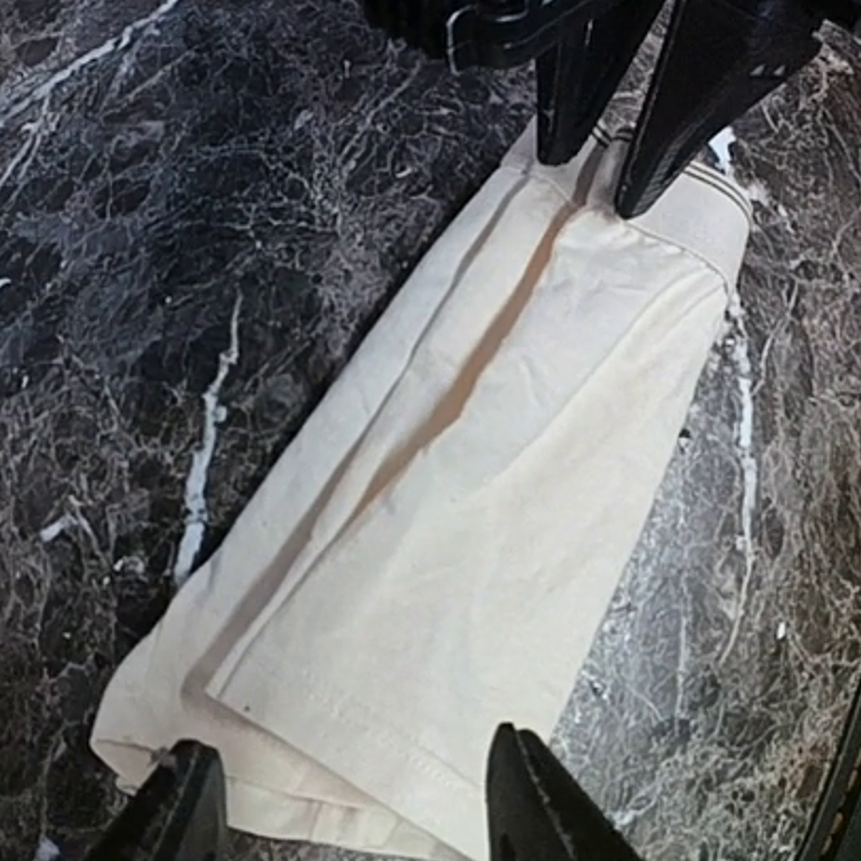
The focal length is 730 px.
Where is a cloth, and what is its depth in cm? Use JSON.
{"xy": [402, 597], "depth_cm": 17.2}
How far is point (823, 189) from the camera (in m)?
0.247
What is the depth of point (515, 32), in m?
0.100
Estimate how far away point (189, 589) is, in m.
0.175
